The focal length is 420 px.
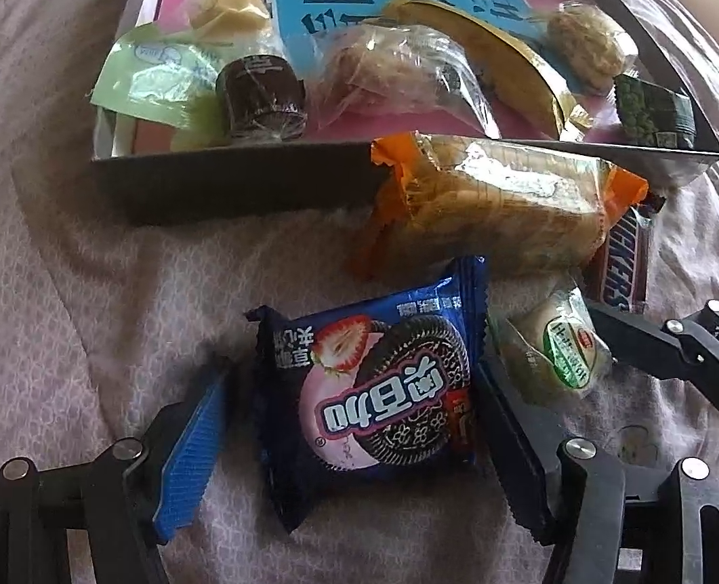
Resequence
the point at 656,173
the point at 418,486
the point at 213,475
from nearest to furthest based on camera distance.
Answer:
the point at 213,475, the point at 418,486, the point at 656,173

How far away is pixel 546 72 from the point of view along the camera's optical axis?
0.145 metres

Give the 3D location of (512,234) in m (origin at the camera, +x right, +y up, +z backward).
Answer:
(0.046, 0.017, -0.119)

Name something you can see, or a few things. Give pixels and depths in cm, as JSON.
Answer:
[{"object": "dark cupcake", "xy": [263, 98], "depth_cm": 11.4}, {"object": "grey box", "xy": [232, 186], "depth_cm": 11.6}, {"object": "gold packet", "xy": [503, 64], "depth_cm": 14.8}, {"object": "blue strawberry sandwich-cookie pack", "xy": [375, 389], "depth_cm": 10.3}]

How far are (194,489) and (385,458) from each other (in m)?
0.048

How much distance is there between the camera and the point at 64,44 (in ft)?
0.436

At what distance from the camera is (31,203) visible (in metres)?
0.110

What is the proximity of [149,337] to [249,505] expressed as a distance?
0.054 m

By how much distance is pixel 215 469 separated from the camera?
0.328 ft

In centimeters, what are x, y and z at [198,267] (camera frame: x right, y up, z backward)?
(-4.8, 0.7, -11.9)

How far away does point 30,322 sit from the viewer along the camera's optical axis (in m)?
0.101

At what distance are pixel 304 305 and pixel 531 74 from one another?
12.8cm

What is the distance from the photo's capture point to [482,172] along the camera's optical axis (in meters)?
0.111

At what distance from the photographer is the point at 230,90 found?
11.7 cm

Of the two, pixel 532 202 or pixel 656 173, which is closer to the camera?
pixel 532 202

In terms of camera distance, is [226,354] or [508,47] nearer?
[226,354]

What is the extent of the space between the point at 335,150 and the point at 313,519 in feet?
0.345

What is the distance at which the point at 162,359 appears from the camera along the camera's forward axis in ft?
0.348
